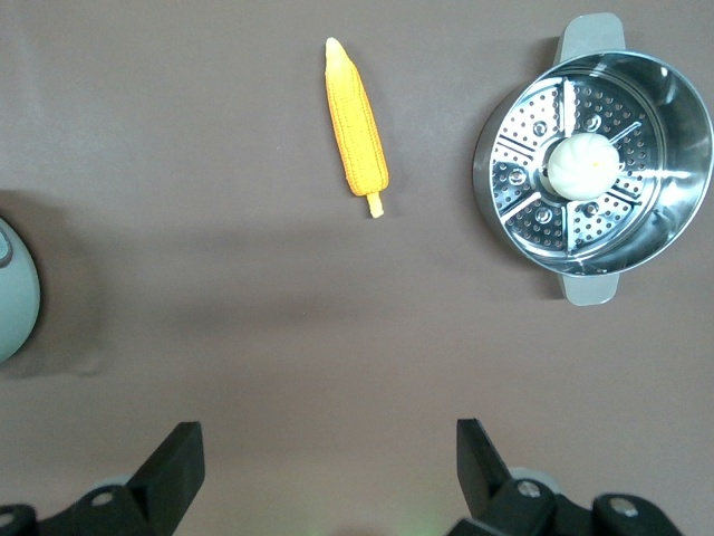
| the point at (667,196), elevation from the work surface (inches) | 1.1 |
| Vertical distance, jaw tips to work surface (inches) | 16.0 |
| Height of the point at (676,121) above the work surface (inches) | 1.4 |
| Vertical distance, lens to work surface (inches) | 21.8 |
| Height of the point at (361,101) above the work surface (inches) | 1.5 |
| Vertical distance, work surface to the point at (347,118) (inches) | 1.7 |
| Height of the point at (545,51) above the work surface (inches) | 0.0 |
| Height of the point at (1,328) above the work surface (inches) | 3.1 |
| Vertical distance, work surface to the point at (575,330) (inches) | 0.0 |
